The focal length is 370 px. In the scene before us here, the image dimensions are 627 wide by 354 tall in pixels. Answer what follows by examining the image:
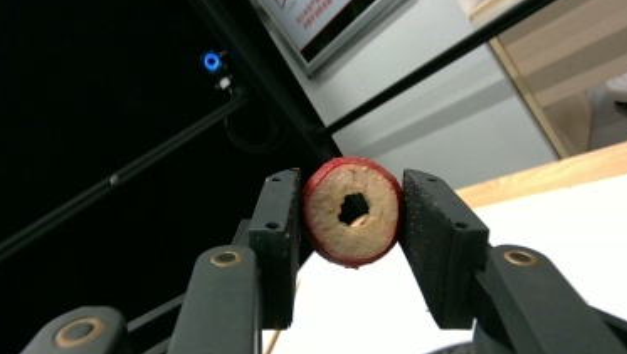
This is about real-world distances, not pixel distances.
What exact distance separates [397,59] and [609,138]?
3.172 ft

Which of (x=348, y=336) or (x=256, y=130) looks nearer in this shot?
(x=348, y=336)

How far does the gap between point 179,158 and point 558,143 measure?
4.835 ft

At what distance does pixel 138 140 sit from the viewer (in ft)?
4.331

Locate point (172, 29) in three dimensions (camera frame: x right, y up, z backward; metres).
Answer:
(-0.577, 0.605, -1.505)

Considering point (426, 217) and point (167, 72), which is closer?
point (426, 217)

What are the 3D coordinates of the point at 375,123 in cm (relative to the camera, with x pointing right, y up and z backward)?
(30.8, 26.6, -180.5)

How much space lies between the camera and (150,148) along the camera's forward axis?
1.339 meters

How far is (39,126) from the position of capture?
44.97 inches

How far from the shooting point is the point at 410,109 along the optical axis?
166.1cm

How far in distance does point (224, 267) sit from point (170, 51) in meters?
1.606

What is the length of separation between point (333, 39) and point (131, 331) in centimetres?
172.9

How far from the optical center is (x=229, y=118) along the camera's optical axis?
1.585m

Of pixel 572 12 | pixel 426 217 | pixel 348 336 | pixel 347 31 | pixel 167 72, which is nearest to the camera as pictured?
pixel 426 217

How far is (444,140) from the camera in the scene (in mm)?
1637

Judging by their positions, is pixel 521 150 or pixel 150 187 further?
pixel 521 150

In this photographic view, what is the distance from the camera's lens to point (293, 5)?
5.535ft

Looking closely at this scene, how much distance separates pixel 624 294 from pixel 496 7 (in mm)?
1314

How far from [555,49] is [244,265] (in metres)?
1.546

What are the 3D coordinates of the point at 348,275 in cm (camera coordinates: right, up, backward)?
(4.8, -13.5, -49.6)

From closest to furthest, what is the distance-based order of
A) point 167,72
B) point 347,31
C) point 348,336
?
point 348,336
point 167,72
point 347,31

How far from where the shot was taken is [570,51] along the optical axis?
1.240 meters

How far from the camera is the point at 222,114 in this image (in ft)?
5.064
